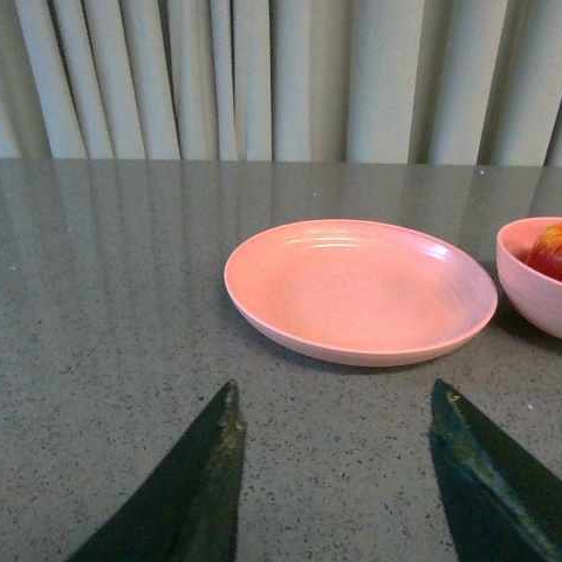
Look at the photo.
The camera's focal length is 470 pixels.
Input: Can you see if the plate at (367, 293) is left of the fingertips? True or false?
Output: false
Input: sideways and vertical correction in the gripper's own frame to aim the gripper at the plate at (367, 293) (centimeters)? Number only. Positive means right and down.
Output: (5.6, 11.7)
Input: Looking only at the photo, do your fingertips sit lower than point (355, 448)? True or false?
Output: false
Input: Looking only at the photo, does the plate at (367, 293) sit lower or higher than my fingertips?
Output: higher
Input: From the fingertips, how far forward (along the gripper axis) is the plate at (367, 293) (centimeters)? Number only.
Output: 23.6
